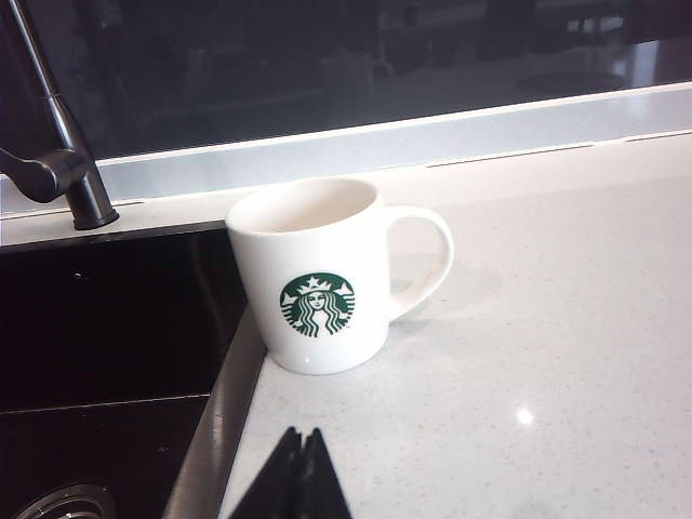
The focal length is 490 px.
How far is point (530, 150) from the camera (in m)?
0.577
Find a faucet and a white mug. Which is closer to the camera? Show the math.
Faucet: pixel (66, 172), depth ≈ 50.8 cm
White mug: pixel (308, 238), depth ≈ 23.5 cm
Depths: 23.5 < 50.8
Answer: white mug
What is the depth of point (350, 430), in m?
0.237
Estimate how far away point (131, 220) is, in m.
0.564
